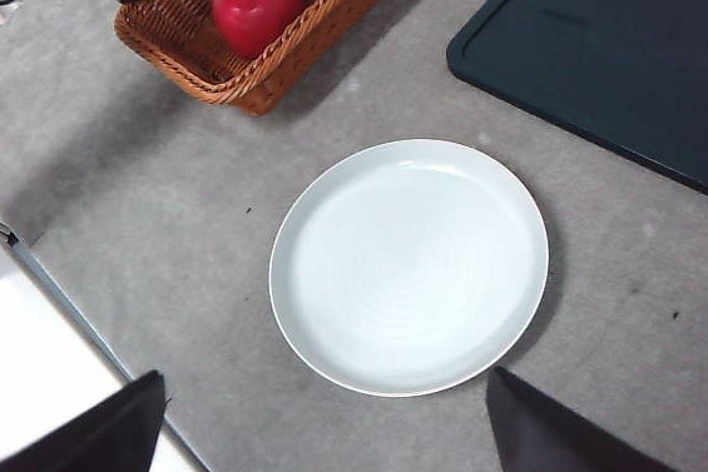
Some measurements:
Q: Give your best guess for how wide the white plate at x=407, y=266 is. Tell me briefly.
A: Approximately 7.3 inches.
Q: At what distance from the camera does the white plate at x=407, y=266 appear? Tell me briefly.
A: 15.1 inches.
